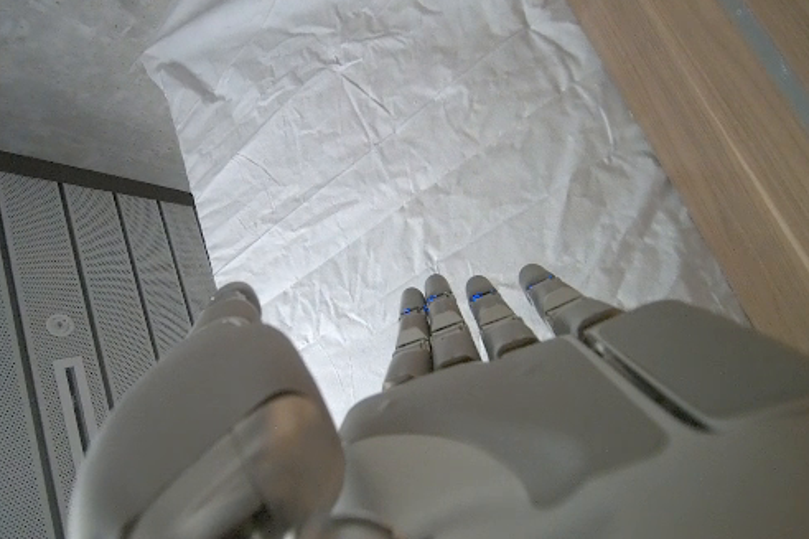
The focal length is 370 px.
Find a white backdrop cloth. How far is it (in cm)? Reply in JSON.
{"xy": [411, 137], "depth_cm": 64.6}
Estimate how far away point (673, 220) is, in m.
0.487
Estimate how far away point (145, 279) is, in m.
1.536
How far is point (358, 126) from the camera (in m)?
0.697
